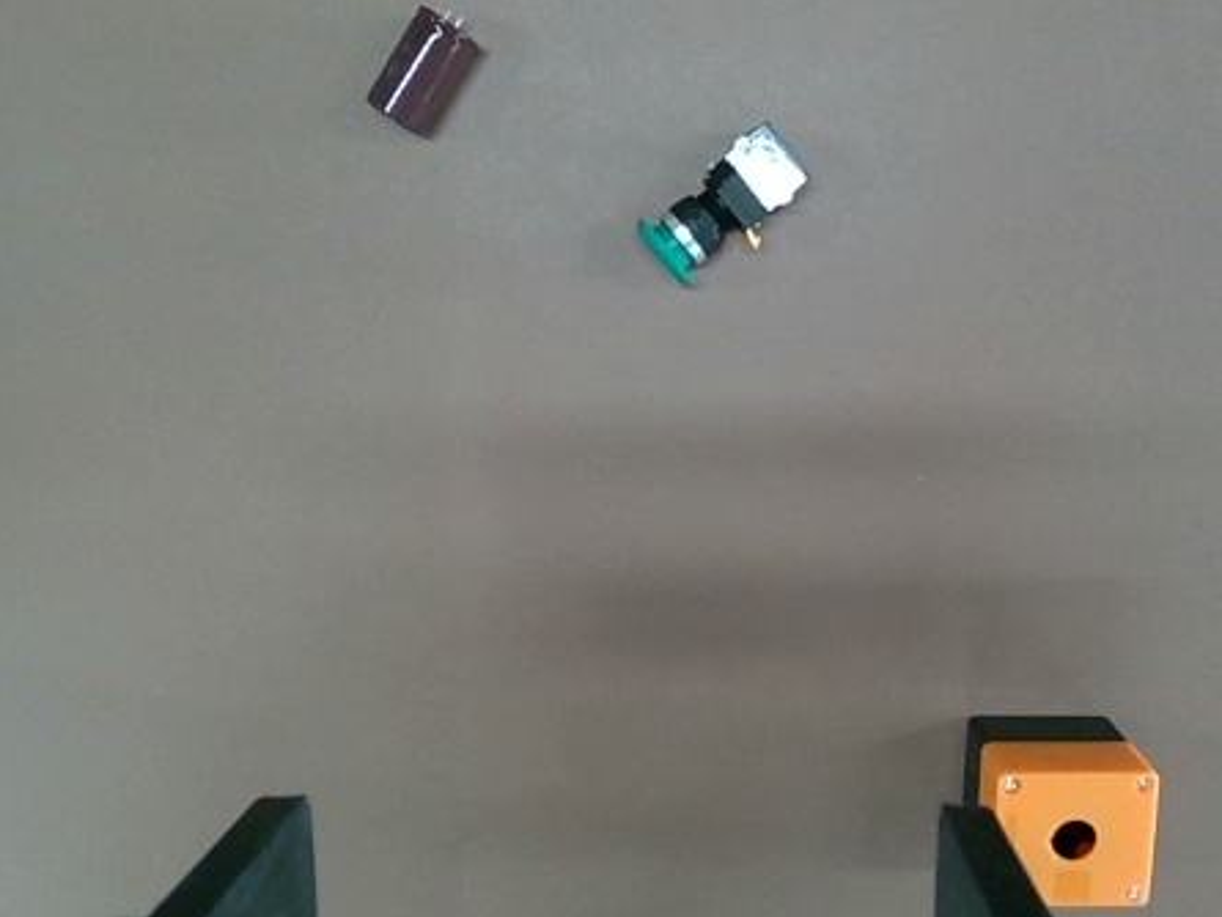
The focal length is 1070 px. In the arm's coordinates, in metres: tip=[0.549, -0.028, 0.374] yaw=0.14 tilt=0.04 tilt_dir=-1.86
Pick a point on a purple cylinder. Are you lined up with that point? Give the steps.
Purple cylinder: at (418, 80)
Going straight down, the gripper lands at: (687, 447)
Offset right in the image ≈ -0.119 m
Offset up in the image ≈ 0.175 m
Image right, in the arm's axes = (cos(yaw), sin(yaw)) = (cos(0.14), sin(0.14)) = (0.990, 0.140)
Image up, in the arm's axes = (-sin(yaw), cos(yaw)) = (-0.140, 0.990)
Move = offset right * image right + offset up * image up = -0.119 * (0.990, 0.140) + 0.175 * (-0.140, 0.990) = (-0.142, 0.157) m
New position = tip + move = (0.549, -0.028) + (-0.142, 0.157) = (0.407, 0.129) m
Distance to move = sqrt((-0.142)^2 + 0.157^2) = 0.212 m
Lined up (within 0.02 m)? 0.212 >= 0.02, so no
